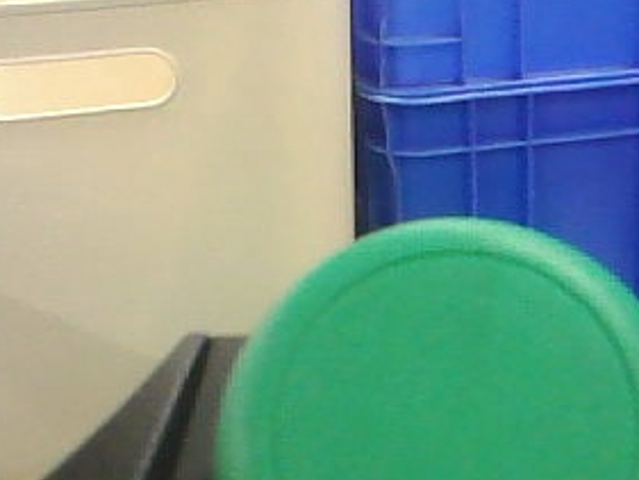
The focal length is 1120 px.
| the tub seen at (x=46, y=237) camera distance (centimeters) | 49.8 |
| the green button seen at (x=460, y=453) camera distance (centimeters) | 8.0 |
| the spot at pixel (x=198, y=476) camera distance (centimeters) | 9.6 |
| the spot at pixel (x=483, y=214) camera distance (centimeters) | 55.5 |
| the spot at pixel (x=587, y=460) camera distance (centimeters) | 7.8 |
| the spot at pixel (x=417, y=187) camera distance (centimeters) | 54.9 |
